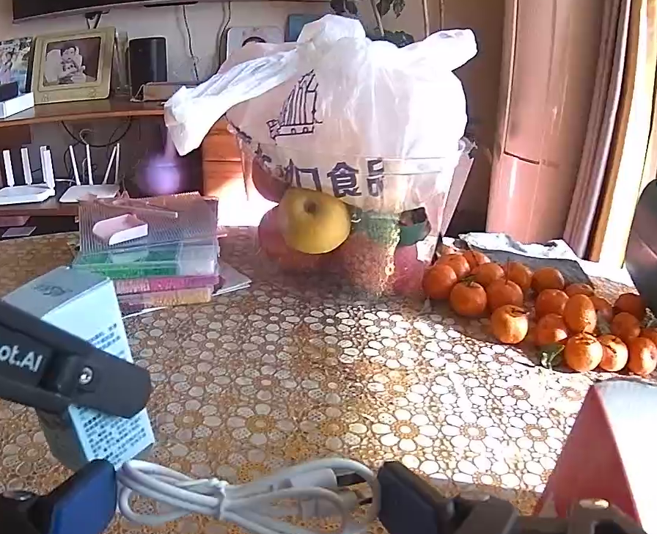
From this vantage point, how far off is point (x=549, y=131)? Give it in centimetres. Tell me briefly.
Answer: 148 centimeters, roughly.
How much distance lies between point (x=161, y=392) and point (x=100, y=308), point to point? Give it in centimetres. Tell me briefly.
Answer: Around 22 centimeters.
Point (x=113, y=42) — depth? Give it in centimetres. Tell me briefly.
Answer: Looks like 172 centimeters.
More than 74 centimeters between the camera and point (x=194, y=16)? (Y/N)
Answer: Y
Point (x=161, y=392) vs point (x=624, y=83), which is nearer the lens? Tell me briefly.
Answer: point (x=161, y=392)
